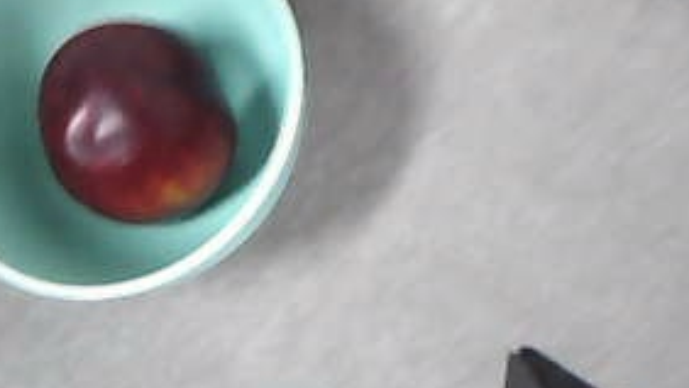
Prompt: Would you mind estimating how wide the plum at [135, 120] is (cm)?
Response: 5.1

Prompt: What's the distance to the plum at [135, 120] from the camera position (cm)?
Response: 31.5

